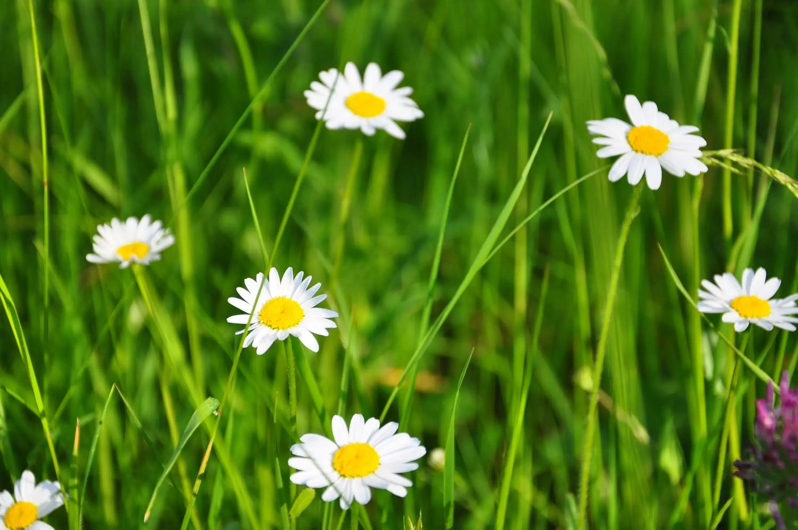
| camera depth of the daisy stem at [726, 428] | 39.0 cm. |
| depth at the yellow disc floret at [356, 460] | 34.4 cm. |
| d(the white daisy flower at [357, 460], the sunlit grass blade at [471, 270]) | 8.6 cm. |
